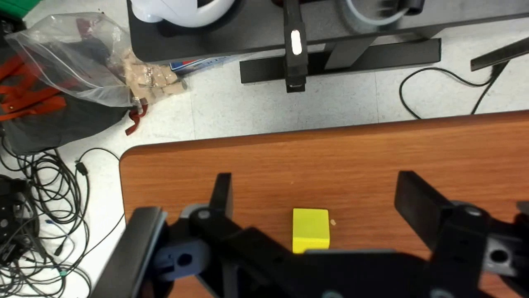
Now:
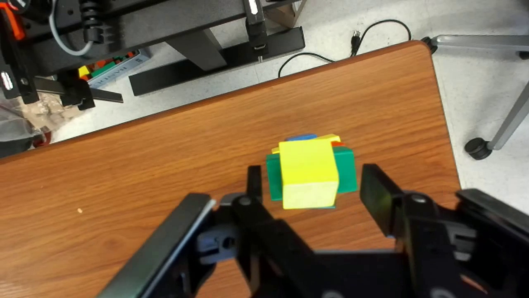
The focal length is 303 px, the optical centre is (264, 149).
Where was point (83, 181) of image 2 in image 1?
[343, 189]
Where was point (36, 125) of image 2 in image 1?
[136, 95]
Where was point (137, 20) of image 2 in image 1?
out of view
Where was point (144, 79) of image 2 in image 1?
[254, 68]
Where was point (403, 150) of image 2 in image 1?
out of view
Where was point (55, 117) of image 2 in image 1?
[156, 90]
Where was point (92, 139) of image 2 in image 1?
[372, 138]
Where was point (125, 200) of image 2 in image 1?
[391, 226]
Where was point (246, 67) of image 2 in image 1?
[366, 72]
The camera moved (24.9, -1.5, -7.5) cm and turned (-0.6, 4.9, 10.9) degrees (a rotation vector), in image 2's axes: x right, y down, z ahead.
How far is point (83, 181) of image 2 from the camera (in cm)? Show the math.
In image 1: (343, 189)
Lens distortion: small
Corrected for the turn = (343, 189) rotated by (0.6, -4.9, -10.9) degrees = (322, 172)
Disparity in x = 322 − 83 = 239 px
Pixels from centre = 322 − 264 = 58 px
Depth = (focal length × move right − pixels from centre × move ahead) ÷ disparity = (303 × 24.9 − 58 × (-7.5)) ÷ 239 = (7544.7 − (-435)) ÷ 239 = 7979.7 ÷ 239 = 33.4 cm
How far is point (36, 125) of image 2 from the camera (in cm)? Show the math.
In image 1: (136, 95)
Lens distortion: small
Corrected for the turn = (136, 95) rotated by (0.6, -4.9, -10.9) degrees = (95, 118)
Disparity in x = 95 − 36 = 59 px
Pixels from centre = 95 − 264 = -169 px
Depth = (focal length × move right − pixels from centre × move ahead) ÷ disparity = (303 × 24.9 − (-169) × (-7.5)) ÷ 59 = (7544.7 − 1267.5) ÷ 59 = 6277.2 ÷ 59 = 106.4 cm
